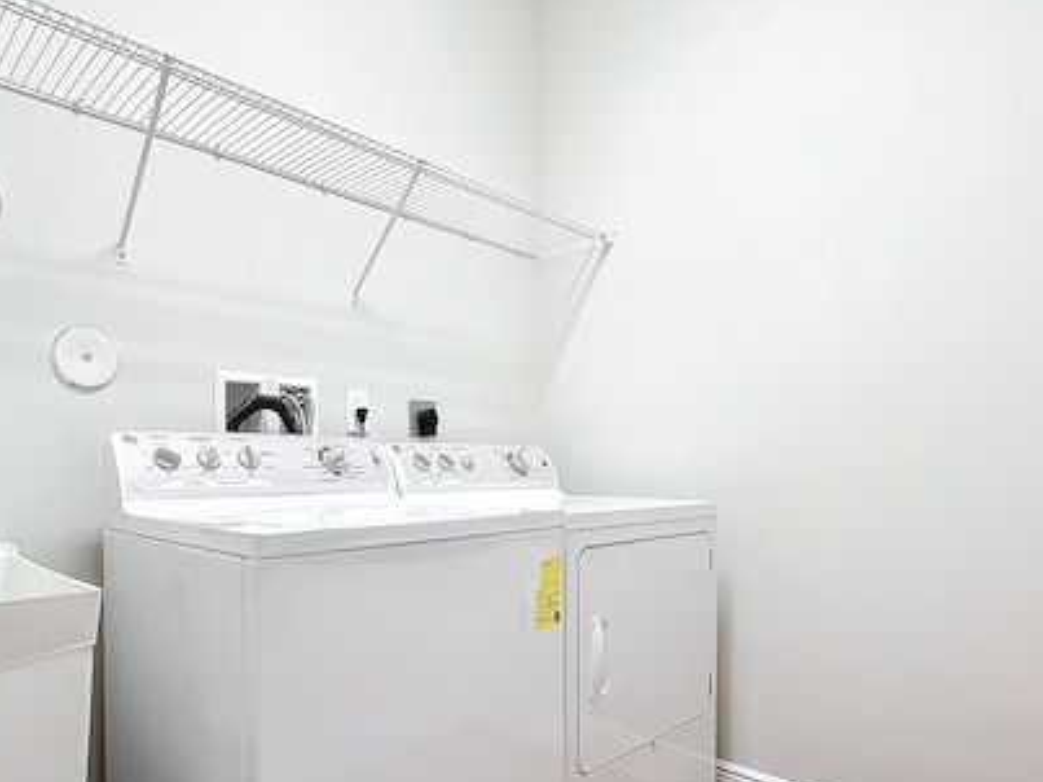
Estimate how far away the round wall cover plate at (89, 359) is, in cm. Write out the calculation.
Edges: (49, 359), (120, 359)
Real span ≈ 15.1 cm
Span in pixels = 120 − 49 = 71 px
Focal length ≈ 690 px
Depth = focal length × real span ÷ span in pixels = 690 × 15.1 ÷ 71 = 146.7 cm
